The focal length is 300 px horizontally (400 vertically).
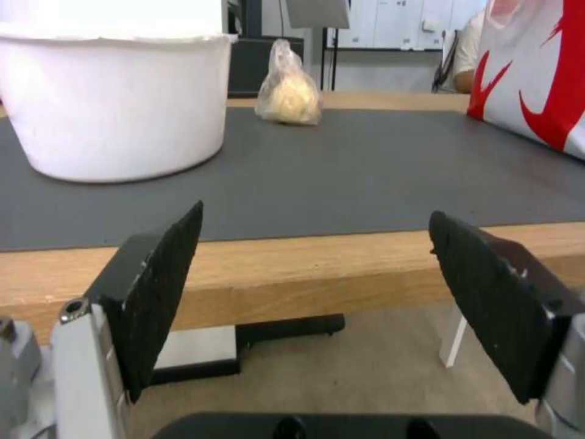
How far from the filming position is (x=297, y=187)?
10.42 inches

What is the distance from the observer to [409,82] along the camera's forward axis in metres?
3.413

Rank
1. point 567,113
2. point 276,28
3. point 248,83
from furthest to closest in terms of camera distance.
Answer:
point 276,28 → point 248,83 → point 567,113

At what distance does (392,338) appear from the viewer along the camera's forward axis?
4.045 ft

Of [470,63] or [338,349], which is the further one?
[470,63]

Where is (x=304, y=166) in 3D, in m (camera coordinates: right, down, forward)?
(0.014, -0.043, 0.307)

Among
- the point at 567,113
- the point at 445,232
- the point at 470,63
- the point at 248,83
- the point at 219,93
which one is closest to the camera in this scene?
the point at 445,232

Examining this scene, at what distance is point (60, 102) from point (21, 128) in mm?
51

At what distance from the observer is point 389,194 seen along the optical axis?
260 millimetres

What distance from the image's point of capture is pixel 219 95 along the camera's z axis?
28.9 centimetres

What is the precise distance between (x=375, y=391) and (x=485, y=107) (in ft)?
2.636

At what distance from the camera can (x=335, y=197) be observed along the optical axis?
0.822 feet

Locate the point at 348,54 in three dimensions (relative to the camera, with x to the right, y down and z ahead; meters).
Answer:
(0.619, -1.352, 3.195)

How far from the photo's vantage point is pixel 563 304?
2.72 inches

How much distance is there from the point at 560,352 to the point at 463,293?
3.1 cm

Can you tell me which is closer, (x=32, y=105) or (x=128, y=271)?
(x=128, y=271)

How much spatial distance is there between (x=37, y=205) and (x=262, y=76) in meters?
0.489

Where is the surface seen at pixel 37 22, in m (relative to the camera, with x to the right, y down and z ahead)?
(-0.569, -0.335, 0.658)

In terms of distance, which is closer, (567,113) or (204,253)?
(204,253)

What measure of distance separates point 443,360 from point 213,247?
4.001 feet

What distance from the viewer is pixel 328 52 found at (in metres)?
2.735

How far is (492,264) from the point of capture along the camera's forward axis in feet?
0.279
